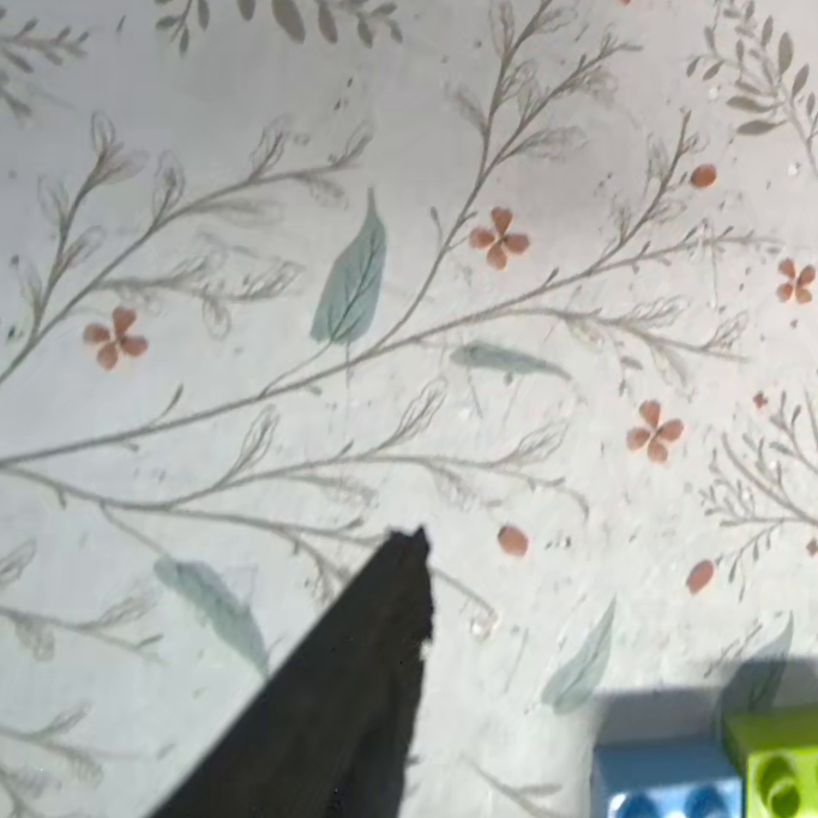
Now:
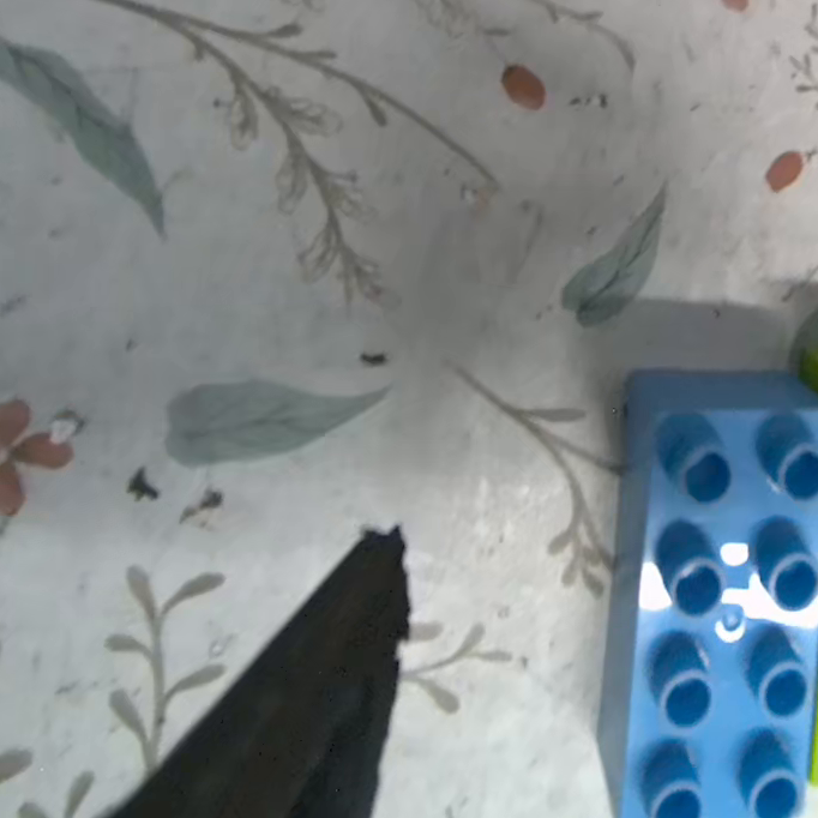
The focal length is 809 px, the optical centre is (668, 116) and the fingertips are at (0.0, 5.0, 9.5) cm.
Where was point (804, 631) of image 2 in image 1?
out of view
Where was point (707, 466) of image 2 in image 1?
out of view
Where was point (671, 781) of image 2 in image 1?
out of view
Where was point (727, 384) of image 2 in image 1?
[665, 755]
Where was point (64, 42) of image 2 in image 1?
[210, 554]
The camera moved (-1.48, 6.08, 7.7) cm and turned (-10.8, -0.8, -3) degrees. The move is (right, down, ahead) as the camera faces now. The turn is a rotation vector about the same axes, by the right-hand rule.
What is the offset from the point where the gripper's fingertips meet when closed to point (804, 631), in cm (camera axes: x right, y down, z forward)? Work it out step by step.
In image 1: out of view, so can't triangulate
Depth by eye: about 13.0 cm
Right of the camera: about 2.2 cm
Down from the camera: about 7.7 cm
From the fingertips = (right, down, depth) - fingertips = (2.2, 7.7, 13.0) - (0.0, 5.0, 9.5) = (2.2, 2.7, 3.5) cm
Between the fingers? no
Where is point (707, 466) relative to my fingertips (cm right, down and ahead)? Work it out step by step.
In image 1: out of view, so can't triangulate
Depth by eye: about 12.4 cm
Right of the camera: about 0.6 cm
Down from the camera: about 5.0 cm
From the fingertips = (right, down, depth) - fingertips = (0.6, 5.0, 12.4) - (0.0, 5.0, 9.5) = (0.6, 0.0, 2.9) cm
Between the fingers? no
